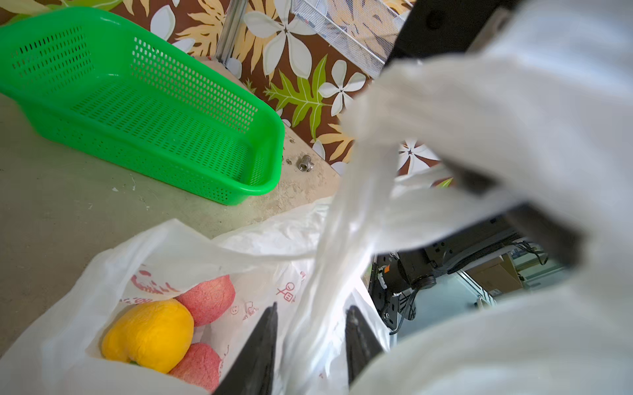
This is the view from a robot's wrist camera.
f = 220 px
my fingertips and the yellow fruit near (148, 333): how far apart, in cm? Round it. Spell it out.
Nineteen centimetres
